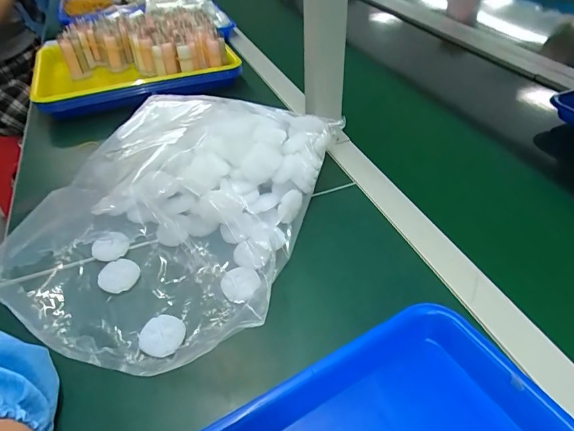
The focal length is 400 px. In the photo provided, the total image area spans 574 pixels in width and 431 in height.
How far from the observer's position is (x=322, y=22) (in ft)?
1.37

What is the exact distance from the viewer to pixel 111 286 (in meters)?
0.38

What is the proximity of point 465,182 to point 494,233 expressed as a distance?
114 mm

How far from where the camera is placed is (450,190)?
67.3cm

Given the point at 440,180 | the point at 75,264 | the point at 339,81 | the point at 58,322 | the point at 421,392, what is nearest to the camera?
the point at 421,392

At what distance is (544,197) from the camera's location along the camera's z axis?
0.66 m

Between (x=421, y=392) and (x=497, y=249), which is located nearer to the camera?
(x=421, y=392)

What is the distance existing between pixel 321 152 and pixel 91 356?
30.7cm

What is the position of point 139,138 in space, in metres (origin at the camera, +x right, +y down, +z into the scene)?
(-0.164, -0.086, 0.444)

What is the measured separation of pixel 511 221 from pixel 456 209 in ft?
0.32

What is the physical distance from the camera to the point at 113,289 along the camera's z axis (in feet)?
1.23

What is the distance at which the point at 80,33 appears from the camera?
0.66 meters

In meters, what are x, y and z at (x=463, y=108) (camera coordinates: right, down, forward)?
(0.279, -0.169, 0.626)

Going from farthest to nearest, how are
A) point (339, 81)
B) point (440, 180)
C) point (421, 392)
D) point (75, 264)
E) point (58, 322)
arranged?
1. point (440, 180)
2. point (339, 81)
3. point (75, 264)
4. point (58, 322)
5. point (421, 392)

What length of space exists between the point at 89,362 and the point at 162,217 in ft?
0.53

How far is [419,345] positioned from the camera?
301mm

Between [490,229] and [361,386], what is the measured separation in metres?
0.53

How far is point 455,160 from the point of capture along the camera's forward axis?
652 mm

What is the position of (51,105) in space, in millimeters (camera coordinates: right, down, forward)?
(-374, -175, 631)

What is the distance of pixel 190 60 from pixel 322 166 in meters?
0.33

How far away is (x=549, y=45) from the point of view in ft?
4.23

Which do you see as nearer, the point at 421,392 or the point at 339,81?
the point at 421,392

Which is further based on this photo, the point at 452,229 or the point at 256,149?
the point at 452,229
